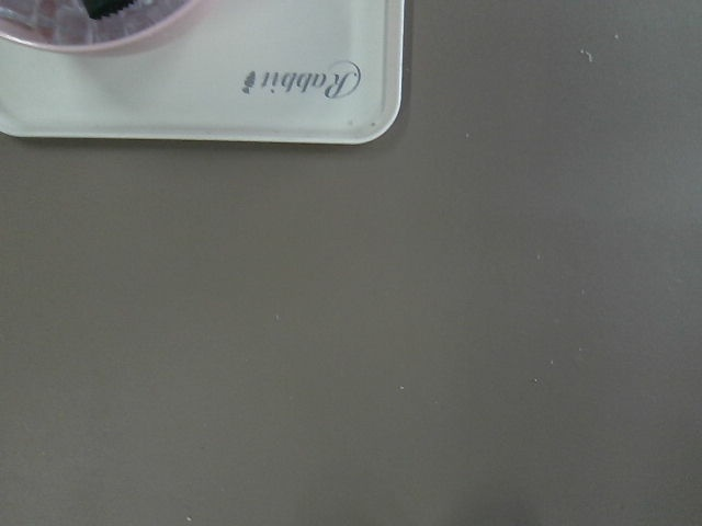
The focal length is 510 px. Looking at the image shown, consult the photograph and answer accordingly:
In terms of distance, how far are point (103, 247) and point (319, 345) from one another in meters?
0.181

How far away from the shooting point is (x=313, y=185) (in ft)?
1.277

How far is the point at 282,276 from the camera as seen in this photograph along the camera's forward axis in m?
0.395

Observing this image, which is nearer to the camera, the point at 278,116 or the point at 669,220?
the point at 278,116

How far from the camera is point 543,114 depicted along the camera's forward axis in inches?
15.41

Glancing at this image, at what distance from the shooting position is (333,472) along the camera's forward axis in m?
0.412

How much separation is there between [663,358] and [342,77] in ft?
1.117

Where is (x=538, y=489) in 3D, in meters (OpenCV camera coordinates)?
(0.154, 0.185, 0.422)

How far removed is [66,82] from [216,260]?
0.168 metres

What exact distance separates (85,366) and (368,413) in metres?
0.224

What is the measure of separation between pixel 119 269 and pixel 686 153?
44.9 centimetres

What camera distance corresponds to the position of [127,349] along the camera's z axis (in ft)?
1.297

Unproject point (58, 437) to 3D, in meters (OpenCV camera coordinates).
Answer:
(-0.230, 0.135, 0.400)

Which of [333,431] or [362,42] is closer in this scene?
[362,42]

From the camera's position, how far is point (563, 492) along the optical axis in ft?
1.388

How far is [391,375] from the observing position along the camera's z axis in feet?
1.333

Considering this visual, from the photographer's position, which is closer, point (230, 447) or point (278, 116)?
point (278, 116)

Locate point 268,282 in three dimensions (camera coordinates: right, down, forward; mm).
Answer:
(-64, 13, 395)

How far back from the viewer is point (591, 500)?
425 millimetres

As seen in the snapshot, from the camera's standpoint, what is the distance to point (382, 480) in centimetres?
41.5

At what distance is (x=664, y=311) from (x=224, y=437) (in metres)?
0.367
